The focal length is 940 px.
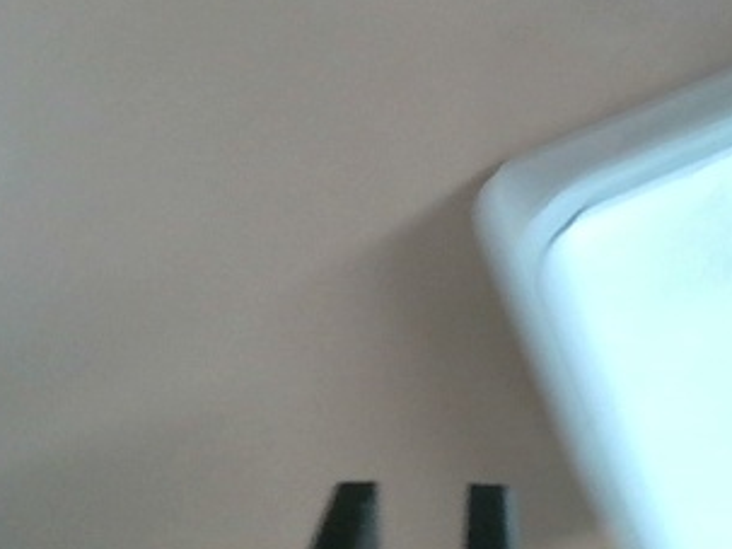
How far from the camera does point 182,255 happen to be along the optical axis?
0.367m

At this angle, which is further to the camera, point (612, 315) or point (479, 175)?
point (479, 175)

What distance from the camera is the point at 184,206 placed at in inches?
14.29

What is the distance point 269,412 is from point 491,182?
0.126 meters

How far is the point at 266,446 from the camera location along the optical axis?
383 mm

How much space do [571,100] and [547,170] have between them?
62mm

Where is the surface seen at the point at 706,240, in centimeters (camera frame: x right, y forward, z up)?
(9.7, 25.8, 1.0)

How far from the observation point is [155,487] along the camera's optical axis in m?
0.385

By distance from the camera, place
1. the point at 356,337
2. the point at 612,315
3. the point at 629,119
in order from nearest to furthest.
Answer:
the point at 612,315 < the point at 629,119 < the point at 356,337

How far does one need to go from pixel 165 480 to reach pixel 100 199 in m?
0.113

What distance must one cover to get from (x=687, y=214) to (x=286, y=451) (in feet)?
0.644

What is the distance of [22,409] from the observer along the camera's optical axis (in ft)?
1.240

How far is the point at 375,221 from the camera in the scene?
0.365 metres

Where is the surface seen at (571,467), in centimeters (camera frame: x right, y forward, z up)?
(8.6, 38.8, -8.1)

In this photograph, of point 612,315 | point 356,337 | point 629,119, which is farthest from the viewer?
point 356,337

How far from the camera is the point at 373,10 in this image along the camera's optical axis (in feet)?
1.145

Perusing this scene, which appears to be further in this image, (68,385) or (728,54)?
(68,385)

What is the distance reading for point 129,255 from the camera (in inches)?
14.42

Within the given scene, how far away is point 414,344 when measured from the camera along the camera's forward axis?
375 mm

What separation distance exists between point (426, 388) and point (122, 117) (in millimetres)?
156

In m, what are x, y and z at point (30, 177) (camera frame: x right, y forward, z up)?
(-0.122, 0.360, 0.036)

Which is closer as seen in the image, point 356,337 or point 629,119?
point 629,119

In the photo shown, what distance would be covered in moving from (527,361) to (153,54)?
186mm
